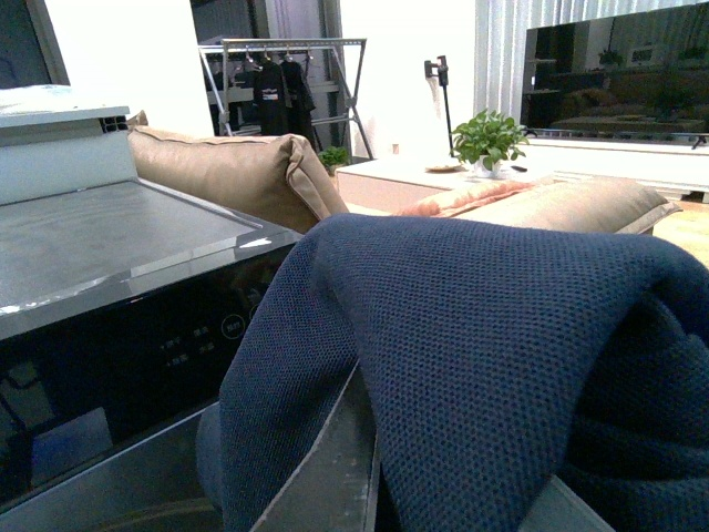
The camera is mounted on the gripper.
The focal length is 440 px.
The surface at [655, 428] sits 73mm from the camera.
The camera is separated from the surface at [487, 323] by 65mm.
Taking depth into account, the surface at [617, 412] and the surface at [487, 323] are 32mm apart.
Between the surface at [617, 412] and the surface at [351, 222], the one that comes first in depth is the surface at [617, 412].
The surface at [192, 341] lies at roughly 317mm from the camera.
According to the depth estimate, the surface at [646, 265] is 68mm from the camera.
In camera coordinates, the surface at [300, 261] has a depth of 107mm.
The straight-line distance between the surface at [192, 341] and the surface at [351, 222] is 254mm.
